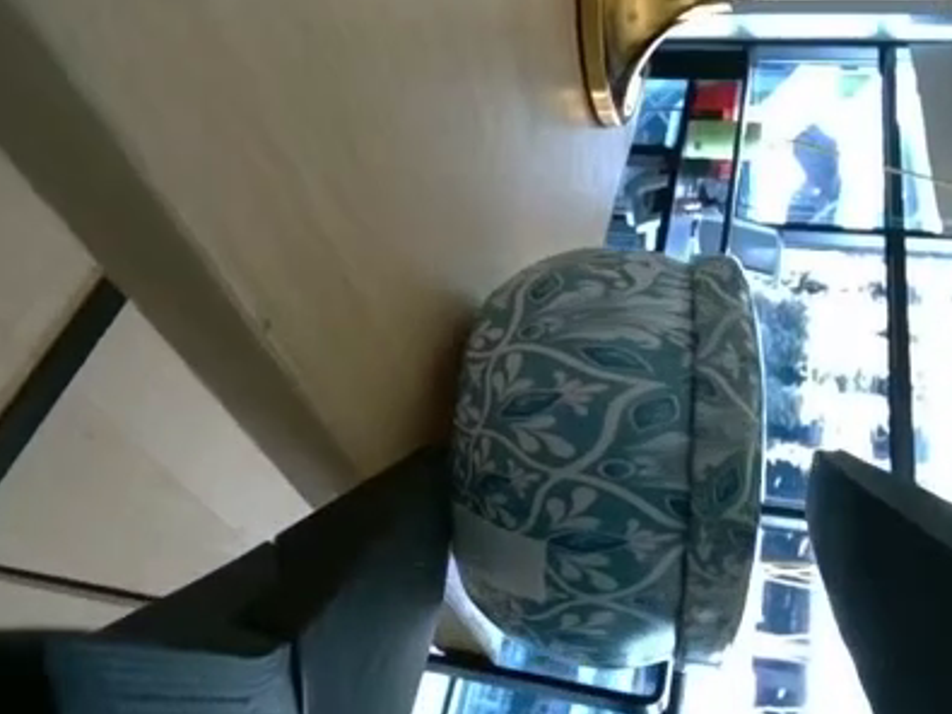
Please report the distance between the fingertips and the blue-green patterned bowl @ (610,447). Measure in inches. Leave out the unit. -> 0.6
